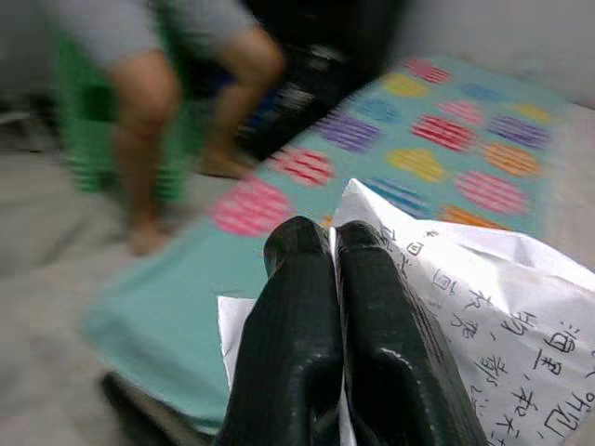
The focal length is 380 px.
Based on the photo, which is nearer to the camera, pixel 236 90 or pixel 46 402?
pixel 46 402

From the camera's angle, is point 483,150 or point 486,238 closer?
point 486,238

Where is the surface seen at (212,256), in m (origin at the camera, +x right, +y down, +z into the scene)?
(-0.106, 0.044, 0.489)

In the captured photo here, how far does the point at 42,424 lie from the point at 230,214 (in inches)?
25.04

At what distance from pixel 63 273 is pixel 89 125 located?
399mm

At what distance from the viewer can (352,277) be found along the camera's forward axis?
6.9cm

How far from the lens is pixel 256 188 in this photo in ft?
1.990

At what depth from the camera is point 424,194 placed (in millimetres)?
676

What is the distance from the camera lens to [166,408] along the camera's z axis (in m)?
0.409

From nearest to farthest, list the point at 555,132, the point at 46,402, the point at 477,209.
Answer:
the point at 477,209, the point at 46,402, the point at 555,132

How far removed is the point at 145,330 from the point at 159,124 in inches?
21.64

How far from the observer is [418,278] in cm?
8.8

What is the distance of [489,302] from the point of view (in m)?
0.081

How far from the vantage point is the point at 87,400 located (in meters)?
0.806

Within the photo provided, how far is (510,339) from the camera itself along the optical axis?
3.11 inches

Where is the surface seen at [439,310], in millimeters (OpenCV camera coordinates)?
(32, 20, 86)

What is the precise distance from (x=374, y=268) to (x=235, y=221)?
0.485 m

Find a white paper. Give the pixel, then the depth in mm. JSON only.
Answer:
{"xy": [465, 296], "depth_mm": 83}
